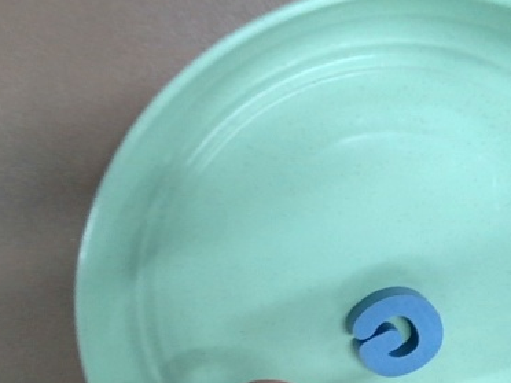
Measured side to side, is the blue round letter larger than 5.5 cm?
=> no
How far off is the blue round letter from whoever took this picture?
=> 18.6 cm
